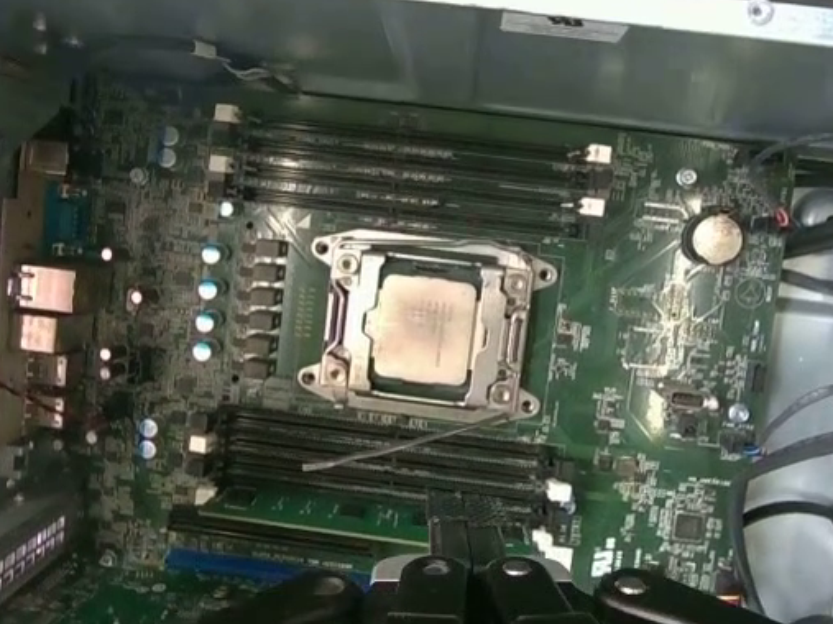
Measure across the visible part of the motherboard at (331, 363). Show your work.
Real span ≈ 30.8 cm
Opposite edges: (19, 338), (762, 399)
Span in the image = √((762 - 19)² + (399 - 338)²) = 745 px
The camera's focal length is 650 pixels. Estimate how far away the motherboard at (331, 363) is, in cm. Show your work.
Distance = focal length × real span / span in the image = 650 × 30.8 / 745 = 26.9 cm
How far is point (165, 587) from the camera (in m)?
0.265
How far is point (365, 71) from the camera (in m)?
0.229
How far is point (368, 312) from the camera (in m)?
0.273
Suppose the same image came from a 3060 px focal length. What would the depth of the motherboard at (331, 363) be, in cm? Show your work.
Distance = focal length × real span / span in the image = 3060 × 30.8 / 745 = 126.5 cm
